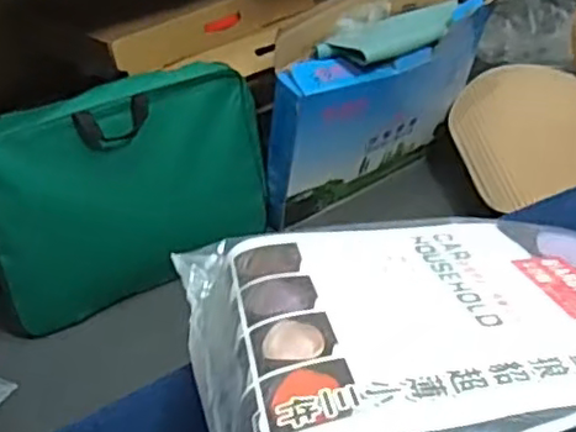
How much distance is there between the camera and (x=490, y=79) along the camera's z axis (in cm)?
201.9

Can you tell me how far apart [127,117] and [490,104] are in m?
0.969

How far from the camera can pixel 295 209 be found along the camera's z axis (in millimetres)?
1882

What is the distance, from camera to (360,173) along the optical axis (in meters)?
1.955

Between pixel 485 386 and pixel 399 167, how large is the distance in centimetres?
177.7

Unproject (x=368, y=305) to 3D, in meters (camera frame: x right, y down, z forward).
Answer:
(0.048, 0.053, 0.457)

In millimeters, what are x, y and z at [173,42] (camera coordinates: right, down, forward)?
(-256, -388, 1724)

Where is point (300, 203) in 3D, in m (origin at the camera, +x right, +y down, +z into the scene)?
(0.030, -0.032, 1.891)

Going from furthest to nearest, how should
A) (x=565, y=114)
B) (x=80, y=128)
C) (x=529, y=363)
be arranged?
(x=565, y=114)
(x=80, y=128)
(x=529, y=363)

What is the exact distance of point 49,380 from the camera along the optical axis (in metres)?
1.633

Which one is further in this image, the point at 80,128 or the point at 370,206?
the point at 370,206

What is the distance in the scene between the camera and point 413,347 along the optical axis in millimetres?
411

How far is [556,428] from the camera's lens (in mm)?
345

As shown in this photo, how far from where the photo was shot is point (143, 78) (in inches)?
64.24

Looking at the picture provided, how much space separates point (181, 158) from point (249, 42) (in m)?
0.363

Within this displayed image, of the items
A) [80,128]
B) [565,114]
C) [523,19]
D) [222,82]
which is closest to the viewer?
[80,128]

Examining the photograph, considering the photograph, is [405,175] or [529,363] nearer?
[529,363]

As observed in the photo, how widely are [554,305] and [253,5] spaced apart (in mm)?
1556

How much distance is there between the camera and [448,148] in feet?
7.088

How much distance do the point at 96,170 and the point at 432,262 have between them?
1.168 meters

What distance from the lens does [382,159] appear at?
198.1cm

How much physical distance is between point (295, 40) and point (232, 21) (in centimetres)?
20.1
